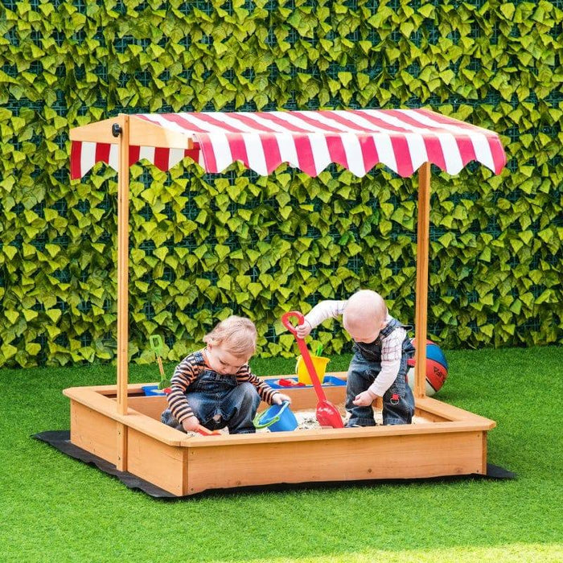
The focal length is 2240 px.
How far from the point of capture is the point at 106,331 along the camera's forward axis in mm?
13227

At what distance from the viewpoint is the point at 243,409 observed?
891 cm

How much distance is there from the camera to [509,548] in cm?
724

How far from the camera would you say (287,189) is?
13516 millimetres

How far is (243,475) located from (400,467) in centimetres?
71

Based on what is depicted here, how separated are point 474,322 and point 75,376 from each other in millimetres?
3143

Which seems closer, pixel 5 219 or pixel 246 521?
pixel 246 521

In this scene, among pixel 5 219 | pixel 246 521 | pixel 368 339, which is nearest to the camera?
pixel 246 521

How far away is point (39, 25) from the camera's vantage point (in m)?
12.6

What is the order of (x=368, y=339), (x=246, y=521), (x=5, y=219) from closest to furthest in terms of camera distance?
(x=246, y=521)
(x=368, y=339)
(x=5, y=219)

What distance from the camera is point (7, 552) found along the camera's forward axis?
707 centimetres

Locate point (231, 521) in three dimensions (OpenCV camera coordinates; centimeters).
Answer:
(-17, 82, 768)

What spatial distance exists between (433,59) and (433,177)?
737 millimetres

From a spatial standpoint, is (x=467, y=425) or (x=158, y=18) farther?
(x=158, y=18)

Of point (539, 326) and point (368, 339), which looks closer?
point (368, 339)

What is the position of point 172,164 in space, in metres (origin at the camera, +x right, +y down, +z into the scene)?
(-0.52, -0.56, 10.64)

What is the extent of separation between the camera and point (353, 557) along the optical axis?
700 centimetres

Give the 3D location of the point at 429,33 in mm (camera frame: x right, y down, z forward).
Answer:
(925, -1547, 13961)

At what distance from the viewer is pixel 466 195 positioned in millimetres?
14273

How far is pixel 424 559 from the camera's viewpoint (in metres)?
7.00

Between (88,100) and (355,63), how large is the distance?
181 cm

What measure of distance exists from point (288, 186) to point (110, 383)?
74.2 inches

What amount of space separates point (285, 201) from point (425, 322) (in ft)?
12.0
